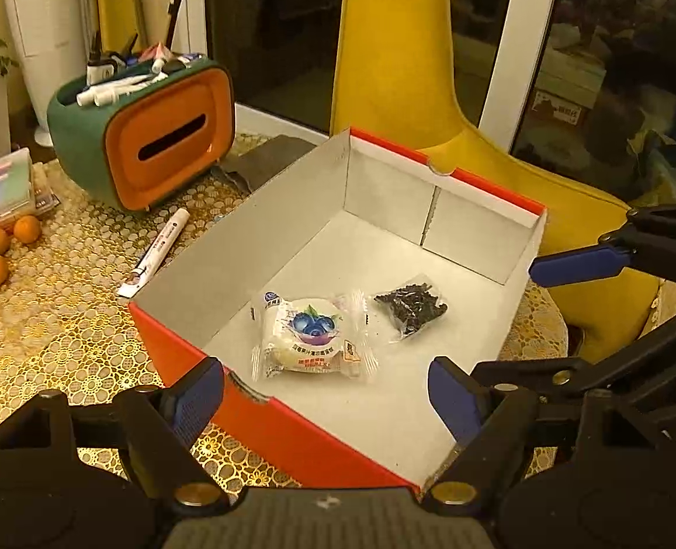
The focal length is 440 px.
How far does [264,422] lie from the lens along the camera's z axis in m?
0.246

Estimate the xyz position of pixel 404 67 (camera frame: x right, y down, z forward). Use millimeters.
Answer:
(86, -265, 515)

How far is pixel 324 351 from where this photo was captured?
329 mm

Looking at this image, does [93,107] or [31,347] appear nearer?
[31,347]

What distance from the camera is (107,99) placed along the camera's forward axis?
37.2cm

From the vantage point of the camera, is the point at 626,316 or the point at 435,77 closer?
the point at 435,77

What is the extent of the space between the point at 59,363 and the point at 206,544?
14.72 inches

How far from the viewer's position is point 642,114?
96.4cm

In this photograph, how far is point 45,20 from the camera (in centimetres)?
107.1

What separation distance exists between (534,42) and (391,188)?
690 millimetres

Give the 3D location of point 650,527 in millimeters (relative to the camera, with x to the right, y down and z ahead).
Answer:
(46, 37, 43)

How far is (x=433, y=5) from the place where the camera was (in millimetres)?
470

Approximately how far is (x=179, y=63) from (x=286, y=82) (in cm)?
128.0

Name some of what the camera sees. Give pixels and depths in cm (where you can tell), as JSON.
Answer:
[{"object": "tabletop", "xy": [39, 339], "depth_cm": 34.9}, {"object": "blueberry snack packet", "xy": [311, 336], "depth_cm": 33.1}, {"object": "white marker pen", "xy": [154, 252], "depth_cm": 42.1}, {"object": "red box", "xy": [191, 350]}]

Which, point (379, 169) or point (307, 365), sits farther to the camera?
point (379, 169)

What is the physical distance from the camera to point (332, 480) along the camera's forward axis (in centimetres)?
24.9

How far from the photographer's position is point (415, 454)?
12.45 inches

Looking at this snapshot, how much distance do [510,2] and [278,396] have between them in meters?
0.933
